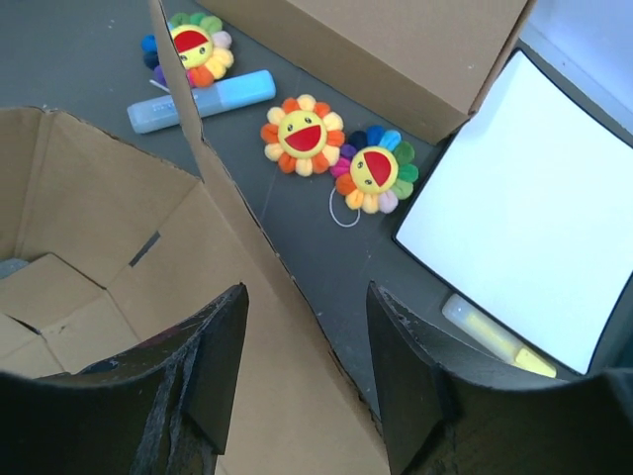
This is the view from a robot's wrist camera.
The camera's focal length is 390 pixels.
Which way, right or left, would the rainbow flower toy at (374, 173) travel in the picture if someone kicked it straight away from the blue marker at (233, 93)? Answer in JSON.
Answer: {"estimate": "right"}
If the rainbow flower toy is tapped gently on its right side as the camera sees it, so it shifts a bit, are the blue marker at (233, 93) and the rainbow flower toy closer together or further apart afterwards? Answer in JSON.
Answer: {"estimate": "closer together"}
Reading the photo right to left like a line of Arabic text, do you come to the paper box at (420, 61) after or before the photo's centre? Answer in JSON.
Answer: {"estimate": "before"}
